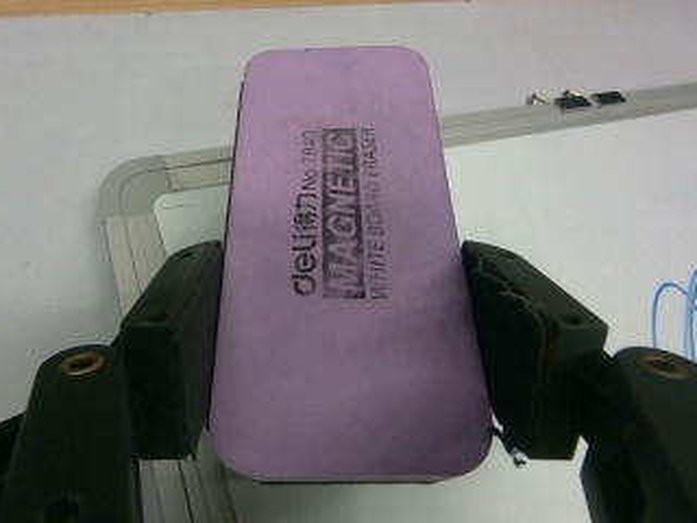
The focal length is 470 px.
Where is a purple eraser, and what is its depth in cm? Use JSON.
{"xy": [351, 397], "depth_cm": 8.1}
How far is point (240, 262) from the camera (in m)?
0.091
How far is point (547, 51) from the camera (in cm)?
28.0
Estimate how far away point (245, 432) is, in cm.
8.0
